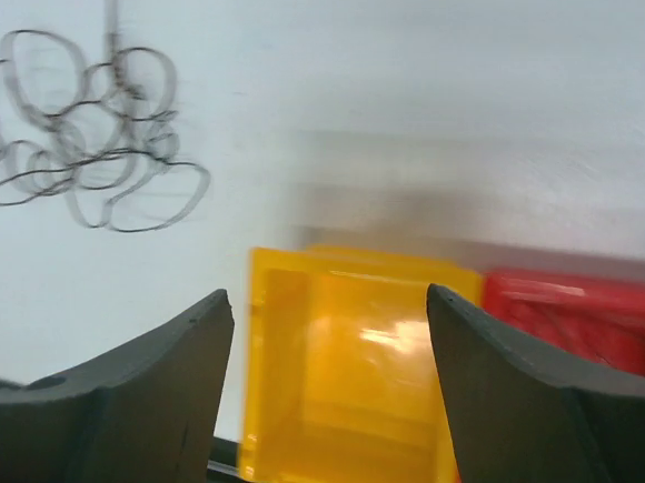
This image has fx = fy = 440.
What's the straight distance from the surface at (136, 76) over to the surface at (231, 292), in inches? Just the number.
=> 7.0
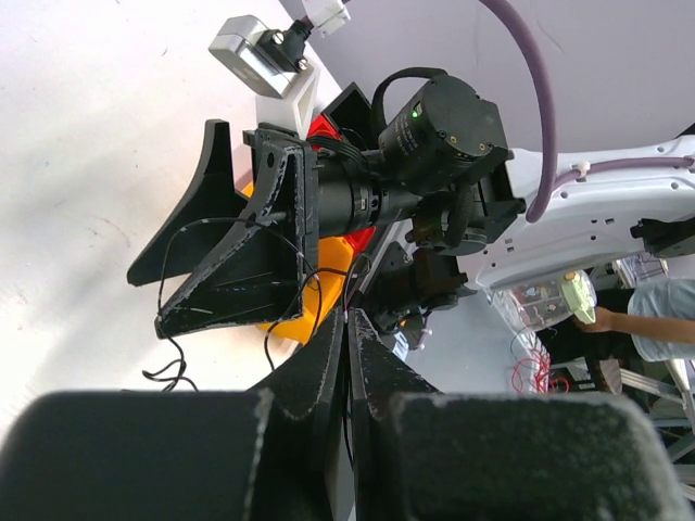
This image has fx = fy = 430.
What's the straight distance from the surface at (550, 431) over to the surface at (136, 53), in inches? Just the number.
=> 21.8
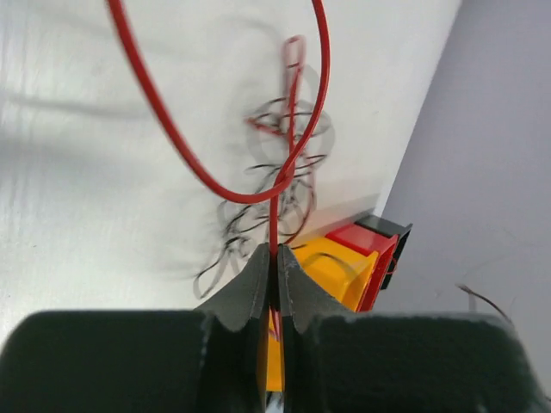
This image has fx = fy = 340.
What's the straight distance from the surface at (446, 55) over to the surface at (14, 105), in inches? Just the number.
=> 30.9
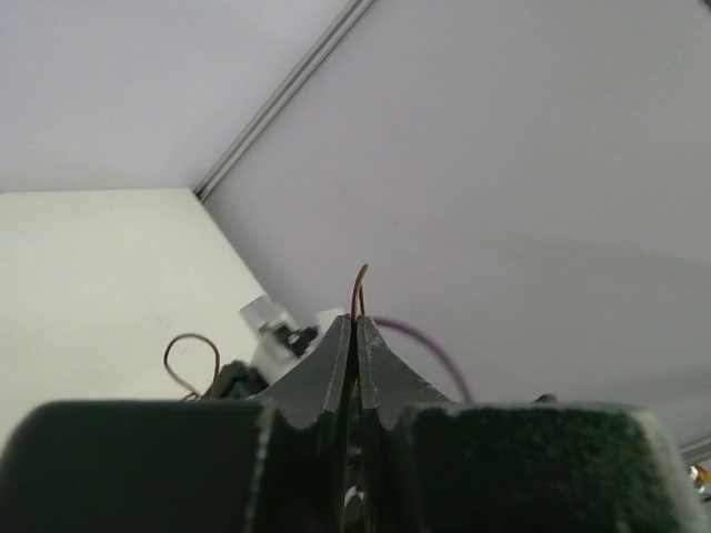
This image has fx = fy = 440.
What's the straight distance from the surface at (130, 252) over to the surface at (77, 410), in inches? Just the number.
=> 33.1
